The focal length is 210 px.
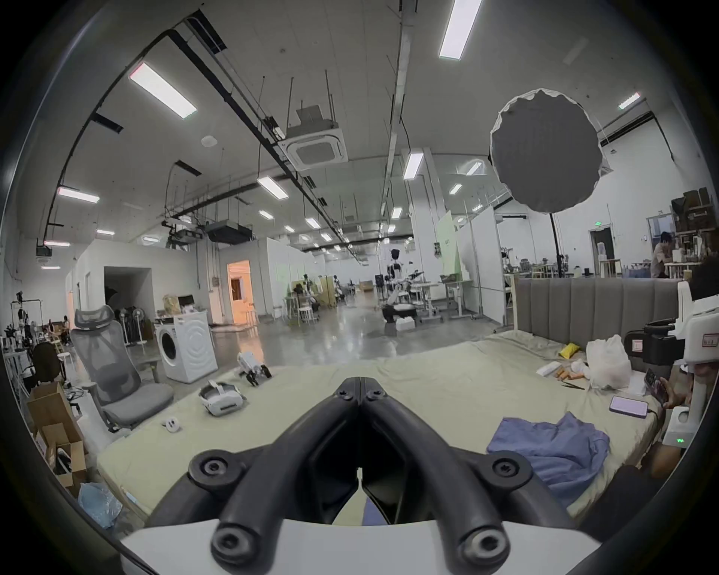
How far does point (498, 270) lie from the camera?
264.4 centimetres

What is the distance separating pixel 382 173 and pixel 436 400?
800.0 cm

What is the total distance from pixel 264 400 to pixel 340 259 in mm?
7294

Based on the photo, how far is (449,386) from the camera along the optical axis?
2.492 ft

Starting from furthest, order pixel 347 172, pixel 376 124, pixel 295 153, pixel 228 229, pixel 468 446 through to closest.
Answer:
pixel 347 172
pixel 228 229
pixel 376 124
pixel 295 153
pixel 468 446

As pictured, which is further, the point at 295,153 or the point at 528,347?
the point at 295,153

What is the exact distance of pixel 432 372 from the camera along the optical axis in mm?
920

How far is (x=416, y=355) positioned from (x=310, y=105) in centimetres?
554.1

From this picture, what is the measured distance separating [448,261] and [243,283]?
683.3cm

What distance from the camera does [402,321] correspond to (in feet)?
12.209

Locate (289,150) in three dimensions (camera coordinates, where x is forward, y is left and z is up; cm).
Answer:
(291.8, 116.7, 227.6)

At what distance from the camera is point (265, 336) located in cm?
464.3

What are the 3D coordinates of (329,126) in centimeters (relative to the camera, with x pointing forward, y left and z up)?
(268.3, 48.3, 253.8)

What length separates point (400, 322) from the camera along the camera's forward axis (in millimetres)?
3693

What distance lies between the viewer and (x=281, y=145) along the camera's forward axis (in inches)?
108.56

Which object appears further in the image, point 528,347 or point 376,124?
point 376,124

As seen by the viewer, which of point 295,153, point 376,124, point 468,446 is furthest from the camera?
point 376,124

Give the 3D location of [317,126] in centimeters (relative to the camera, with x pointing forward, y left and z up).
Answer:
(269.4, 68.0, 257.0)

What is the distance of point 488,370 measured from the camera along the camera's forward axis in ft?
2.624

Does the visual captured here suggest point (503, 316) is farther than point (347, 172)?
No

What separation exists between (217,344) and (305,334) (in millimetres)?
2187

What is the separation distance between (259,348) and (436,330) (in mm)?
3232

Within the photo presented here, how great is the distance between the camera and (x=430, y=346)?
103.66 inches
